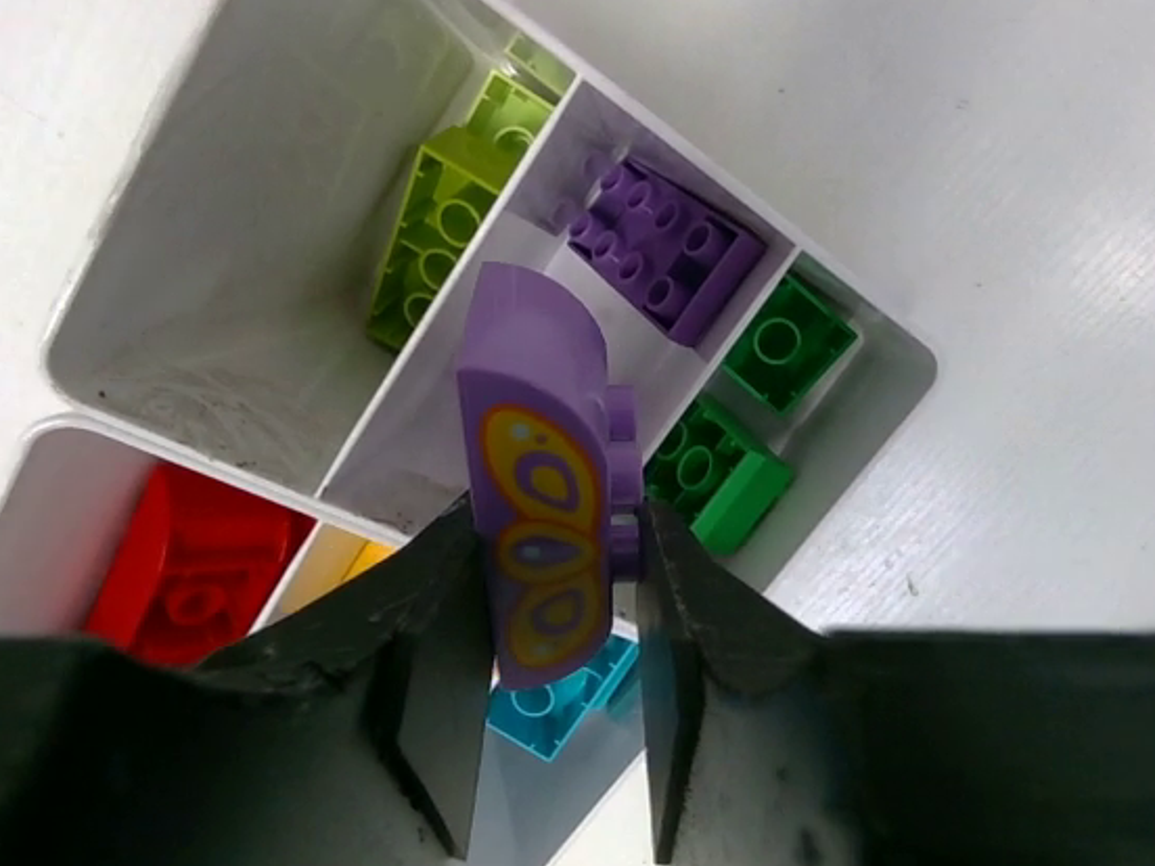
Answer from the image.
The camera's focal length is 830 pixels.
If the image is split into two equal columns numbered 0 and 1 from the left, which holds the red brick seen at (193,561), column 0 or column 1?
column 0
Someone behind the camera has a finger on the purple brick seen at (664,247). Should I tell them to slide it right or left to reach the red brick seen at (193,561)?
left
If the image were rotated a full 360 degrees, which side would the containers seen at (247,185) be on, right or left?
left
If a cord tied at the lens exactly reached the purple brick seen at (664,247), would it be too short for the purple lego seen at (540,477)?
no
